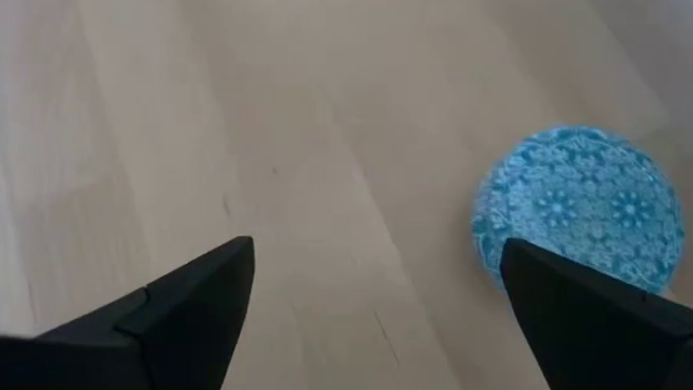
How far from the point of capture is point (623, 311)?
0.220ft

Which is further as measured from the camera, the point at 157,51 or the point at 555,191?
the point at 157,51

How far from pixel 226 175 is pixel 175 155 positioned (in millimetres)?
25

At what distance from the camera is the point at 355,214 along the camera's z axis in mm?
171

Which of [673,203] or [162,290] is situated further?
[673,203]

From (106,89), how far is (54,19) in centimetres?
5.0

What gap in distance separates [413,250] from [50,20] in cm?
20.5

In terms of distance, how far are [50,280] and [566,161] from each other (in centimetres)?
20.0

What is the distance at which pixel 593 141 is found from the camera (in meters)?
0.139

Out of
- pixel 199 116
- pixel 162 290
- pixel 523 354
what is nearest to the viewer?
pixel 162 290

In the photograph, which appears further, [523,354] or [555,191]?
[523,354]

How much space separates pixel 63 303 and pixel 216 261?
0.376 ft

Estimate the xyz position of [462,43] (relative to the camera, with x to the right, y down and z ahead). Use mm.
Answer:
(56, -74, 194)

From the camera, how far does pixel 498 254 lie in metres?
0.139

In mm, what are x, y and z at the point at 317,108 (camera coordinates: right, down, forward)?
(-13, -40, 184)

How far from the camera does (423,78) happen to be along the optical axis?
189mm

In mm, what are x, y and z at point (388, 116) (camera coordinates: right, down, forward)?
(19, -35, 183)

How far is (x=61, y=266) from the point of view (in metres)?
0.162

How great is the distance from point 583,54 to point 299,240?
16.2 cm

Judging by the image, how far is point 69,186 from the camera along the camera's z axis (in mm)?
172

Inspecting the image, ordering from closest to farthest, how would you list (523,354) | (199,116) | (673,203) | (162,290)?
(162,290) < (673,203) < (523,354) < (199,116)

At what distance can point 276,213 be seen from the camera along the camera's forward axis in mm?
170

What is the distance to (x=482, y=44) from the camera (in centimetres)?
19.4
